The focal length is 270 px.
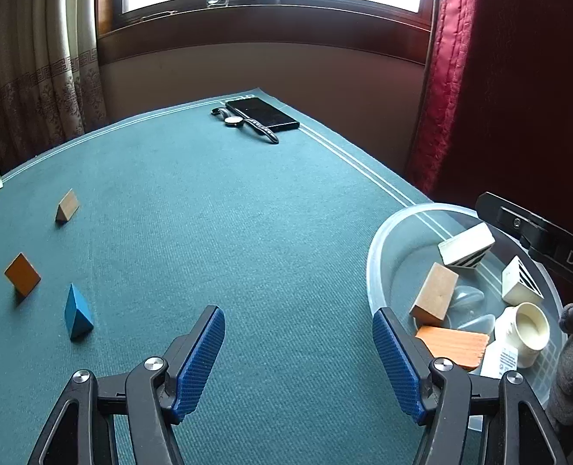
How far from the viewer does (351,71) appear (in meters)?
0.62

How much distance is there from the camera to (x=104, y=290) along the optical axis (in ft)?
0.62

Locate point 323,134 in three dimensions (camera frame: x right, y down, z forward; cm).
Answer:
(5.9, -16.0, 41.3)

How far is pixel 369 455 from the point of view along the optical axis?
117 mm

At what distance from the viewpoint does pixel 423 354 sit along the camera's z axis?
0.07 metres

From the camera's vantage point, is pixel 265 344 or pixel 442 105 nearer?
pixel 265 344

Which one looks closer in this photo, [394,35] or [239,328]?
[239,328]

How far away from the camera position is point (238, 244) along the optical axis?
0.24m

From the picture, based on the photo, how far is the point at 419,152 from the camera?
0.60 m

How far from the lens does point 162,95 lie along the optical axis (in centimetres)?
69.6

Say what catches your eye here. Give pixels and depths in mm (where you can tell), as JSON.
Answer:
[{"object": "clear plastic bowl", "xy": [377, 249]}, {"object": "cream ring", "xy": [530, 328]}, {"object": "orange block", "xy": [23, 274]}, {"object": "black phone", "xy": [262, 113], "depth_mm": 444}, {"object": "blue wedge", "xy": [77, 312], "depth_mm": 148}, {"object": "green cloth", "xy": [209, 215], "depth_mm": 263}]

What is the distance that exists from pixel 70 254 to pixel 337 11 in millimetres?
756

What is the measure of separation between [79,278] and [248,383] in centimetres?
18.3

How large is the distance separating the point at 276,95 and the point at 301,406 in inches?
29.37

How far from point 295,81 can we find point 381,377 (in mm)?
728

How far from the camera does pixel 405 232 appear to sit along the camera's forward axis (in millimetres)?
236

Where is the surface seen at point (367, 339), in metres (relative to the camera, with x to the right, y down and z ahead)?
(0.059, 0.078, 0.178)

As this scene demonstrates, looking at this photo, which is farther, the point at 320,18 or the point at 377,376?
the point at 320,18
